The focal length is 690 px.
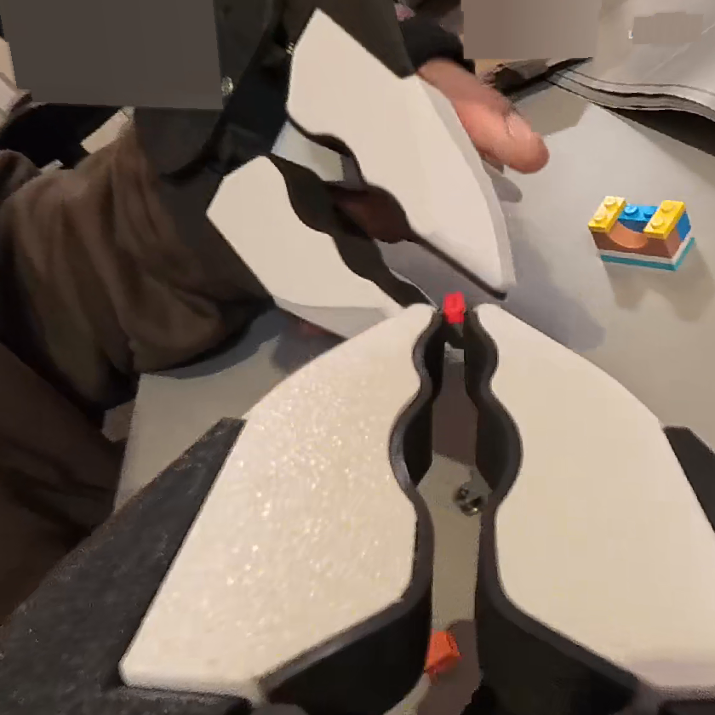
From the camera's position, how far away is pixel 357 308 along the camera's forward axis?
168 mm

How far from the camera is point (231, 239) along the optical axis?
0.20m

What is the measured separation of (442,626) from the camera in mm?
207

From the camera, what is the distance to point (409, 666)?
76 millimetres

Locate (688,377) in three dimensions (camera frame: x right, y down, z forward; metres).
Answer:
(0.109, 0.007, 0.209)

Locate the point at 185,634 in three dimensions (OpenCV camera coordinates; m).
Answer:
(-0.016, 0.027, 0.071)

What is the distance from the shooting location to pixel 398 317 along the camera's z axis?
0.394ft

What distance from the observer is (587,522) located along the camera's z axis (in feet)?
0.26

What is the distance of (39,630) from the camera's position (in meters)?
0.07

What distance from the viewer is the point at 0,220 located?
1.253ft

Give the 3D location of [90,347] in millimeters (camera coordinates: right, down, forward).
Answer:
(-131, -4, 379)

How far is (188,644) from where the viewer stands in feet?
0.23
